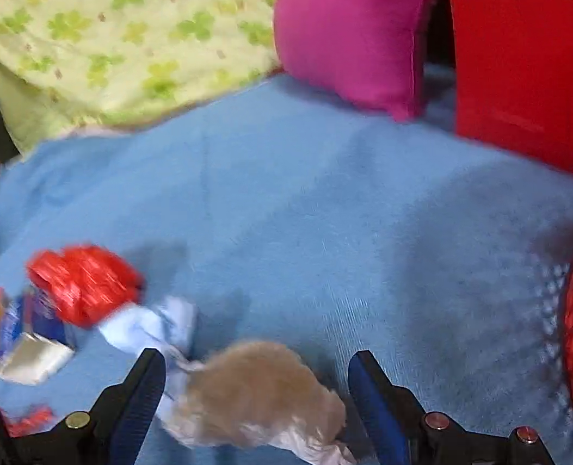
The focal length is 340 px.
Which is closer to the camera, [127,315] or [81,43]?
[127,315]

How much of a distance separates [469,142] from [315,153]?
0.494ft

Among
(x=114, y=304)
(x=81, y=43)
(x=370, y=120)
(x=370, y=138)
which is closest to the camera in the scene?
(x=114, y=304)

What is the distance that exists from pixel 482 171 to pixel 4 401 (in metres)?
0.458

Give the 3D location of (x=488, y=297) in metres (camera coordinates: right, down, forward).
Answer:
(0.115, 0.033, 0.162)

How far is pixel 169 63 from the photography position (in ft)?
2.288

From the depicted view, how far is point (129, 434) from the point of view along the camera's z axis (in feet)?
0.230

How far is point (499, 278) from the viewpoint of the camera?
168 mm

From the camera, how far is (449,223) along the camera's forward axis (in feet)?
0.688

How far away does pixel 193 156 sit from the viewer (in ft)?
1.294

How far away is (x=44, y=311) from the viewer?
0.716 ft

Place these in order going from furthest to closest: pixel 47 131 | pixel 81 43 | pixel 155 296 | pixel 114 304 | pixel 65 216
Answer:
1. pixel 47 131
2. pixel 81 43
3. pixel 65 216
4. pixel 155 296
5. pixel 114 304

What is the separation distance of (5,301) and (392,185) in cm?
40.1

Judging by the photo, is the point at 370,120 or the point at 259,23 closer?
the point at 370,120

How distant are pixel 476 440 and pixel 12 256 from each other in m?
0.576

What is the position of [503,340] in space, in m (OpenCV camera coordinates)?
(0.114, 0.052, 0.140)

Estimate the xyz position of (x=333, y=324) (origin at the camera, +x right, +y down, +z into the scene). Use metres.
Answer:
(0.026, 0.049, 0.176)

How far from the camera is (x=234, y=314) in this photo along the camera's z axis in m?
0.196

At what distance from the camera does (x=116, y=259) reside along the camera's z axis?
0.714 ft

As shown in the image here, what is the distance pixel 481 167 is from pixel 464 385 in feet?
0.618

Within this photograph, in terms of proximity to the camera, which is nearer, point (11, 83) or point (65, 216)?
point (65, 216)

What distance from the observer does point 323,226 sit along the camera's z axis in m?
0.235

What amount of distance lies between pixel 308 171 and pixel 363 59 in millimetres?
160
